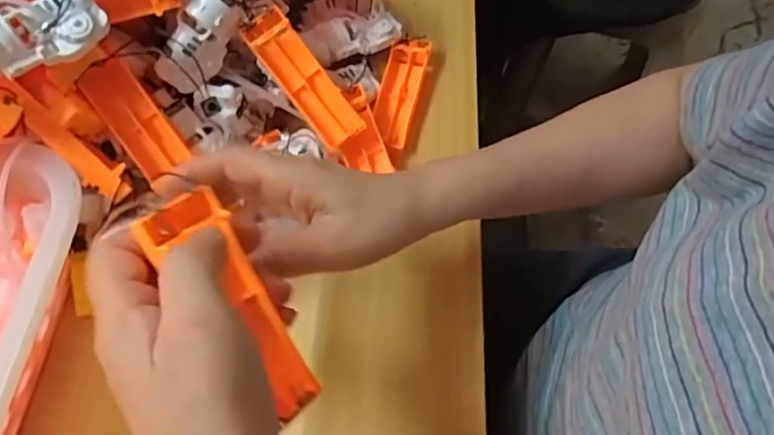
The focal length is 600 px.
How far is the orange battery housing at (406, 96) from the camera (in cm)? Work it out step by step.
Edge pixels: (423, 38), (390, 151)
Real size ≈ 9.7 cm
Apparent size = √((423 - 390)² + (151 - 38)²) = 118 px
Depth = focal length · real size / apparent size = 600 · 9.7 / 118 = 49.3 cm
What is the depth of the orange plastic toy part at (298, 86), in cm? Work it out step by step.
Edge pixels: (255, 19), (346, 140)
Real size ≈ 11.0 cm
Apparent size = √((346 - 255)² + (140 - 19)²) = 151 px
Depth = focal length · real size / apparent size = 600 · 11.0 / 151 = 43.7 cm
